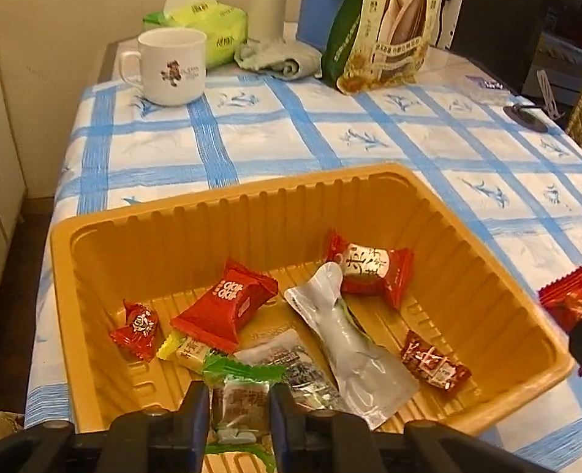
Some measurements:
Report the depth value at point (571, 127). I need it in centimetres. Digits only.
103.3
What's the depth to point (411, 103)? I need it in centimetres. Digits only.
65.1
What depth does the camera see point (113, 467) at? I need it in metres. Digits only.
0.068
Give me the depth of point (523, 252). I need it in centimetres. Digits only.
42.0
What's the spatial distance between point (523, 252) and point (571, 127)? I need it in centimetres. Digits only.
86.3
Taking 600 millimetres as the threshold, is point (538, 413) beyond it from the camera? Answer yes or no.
no
